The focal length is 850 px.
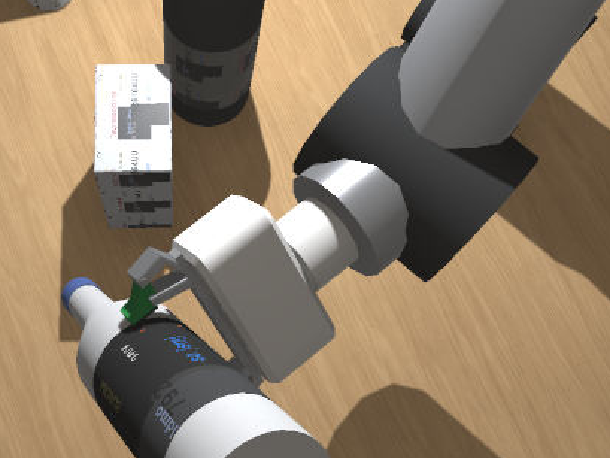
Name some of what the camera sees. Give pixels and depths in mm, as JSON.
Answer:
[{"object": "bottle", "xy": [202, 433], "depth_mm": 405}, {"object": "box", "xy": [134, 145], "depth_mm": 690}]

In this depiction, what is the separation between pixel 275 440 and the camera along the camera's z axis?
399mm

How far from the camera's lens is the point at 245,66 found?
782 millimetres

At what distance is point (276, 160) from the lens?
0.87m

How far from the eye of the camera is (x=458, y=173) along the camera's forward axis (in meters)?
0.54

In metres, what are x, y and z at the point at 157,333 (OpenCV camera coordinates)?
(-0.087, 0.062, 0.496)

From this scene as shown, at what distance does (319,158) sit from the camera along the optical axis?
1.835 feet

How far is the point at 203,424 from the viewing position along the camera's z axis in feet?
1.34

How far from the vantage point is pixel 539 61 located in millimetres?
518

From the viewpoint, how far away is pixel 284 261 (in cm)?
52.8

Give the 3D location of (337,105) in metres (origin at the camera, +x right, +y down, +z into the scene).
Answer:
(0.020, -0.078, 0.546)
